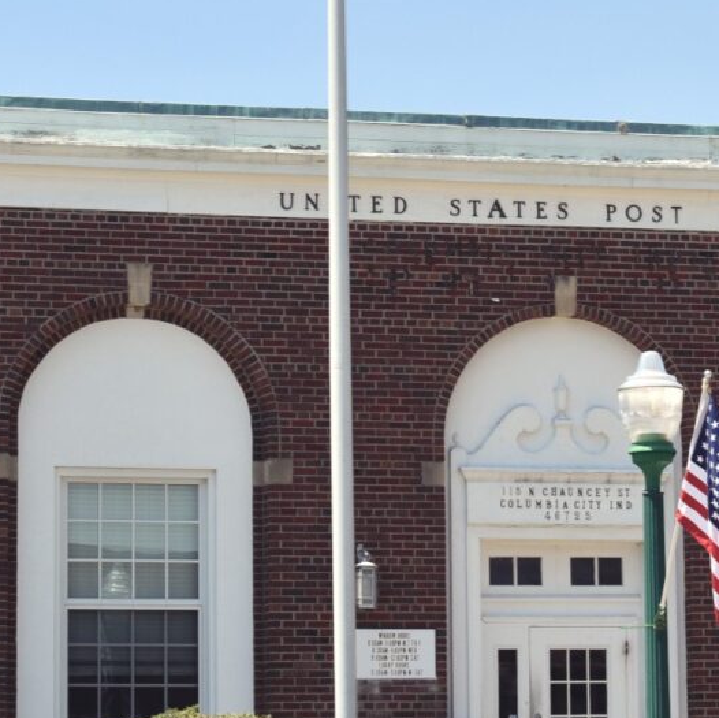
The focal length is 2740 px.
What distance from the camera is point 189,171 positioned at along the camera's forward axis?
2397cm

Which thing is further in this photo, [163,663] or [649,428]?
[163,663]

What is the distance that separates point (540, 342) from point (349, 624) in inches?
189

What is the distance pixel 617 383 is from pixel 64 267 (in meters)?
5.12

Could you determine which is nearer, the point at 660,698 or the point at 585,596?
the point at 660,698

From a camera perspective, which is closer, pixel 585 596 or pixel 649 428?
pixel 649 428

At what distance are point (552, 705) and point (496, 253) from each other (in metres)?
4.08

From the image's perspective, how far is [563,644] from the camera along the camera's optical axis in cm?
2472

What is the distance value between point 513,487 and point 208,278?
3317 mm

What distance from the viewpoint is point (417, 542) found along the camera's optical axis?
79.6 ft

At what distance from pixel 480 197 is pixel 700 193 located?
2.08 metres

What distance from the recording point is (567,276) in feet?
81.4

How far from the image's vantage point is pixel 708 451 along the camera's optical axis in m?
19.2

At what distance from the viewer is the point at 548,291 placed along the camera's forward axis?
2478 cm

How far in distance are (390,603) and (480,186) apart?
3.81 meters

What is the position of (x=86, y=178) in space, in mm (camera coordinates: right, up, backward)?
(-2359, 1564, -23837)

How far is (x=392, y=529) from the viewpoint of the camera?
24255mm

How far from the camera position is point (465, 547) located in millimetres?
24415

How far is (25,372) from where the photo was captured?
23.7 metres

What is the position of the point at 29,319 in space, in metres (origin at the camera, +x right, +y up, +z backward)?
(-2.82, 0.34, -23.66)

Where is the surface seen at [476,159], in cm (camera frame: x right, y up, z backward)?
(104, 178, -2441)
